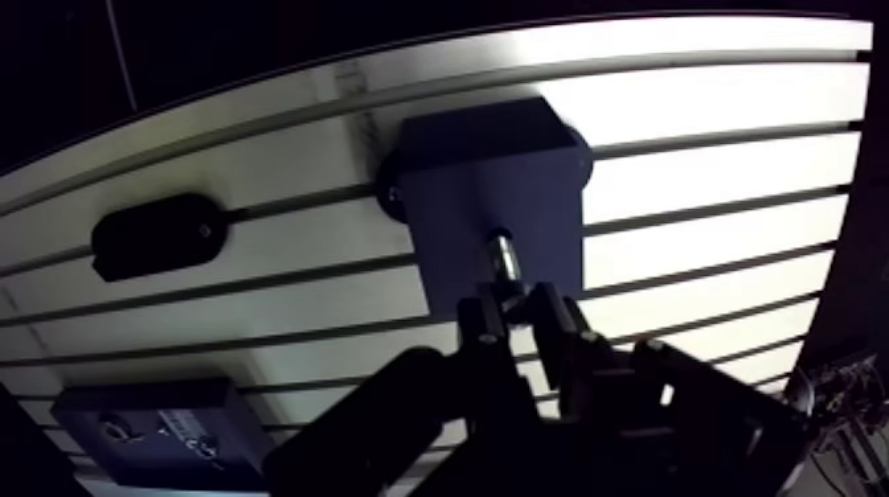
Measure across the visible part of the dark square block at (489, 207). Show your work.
Physical size ≈ 7.6 cm
Edges: (402, 222), (582, 192)
Apparent size = √((582 − 402)² + (222 − 192)²) = 182 px
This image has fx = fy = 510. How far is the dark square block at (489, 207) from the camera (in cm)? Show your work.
Depth = focal length × physical size ÷ apparent size = 510 × 7.6 ÷ 182 = 21.3 cm
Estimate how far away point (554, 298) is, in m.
0.161
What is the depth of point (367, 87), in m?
0.248
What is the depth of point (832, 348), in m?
1.720
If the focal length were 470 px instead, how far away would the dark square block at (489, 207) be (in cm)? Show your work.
Depth = focal length × physical size ÷ apparent size = 470 × 7.6 ÷ 182 = 19.6 cm
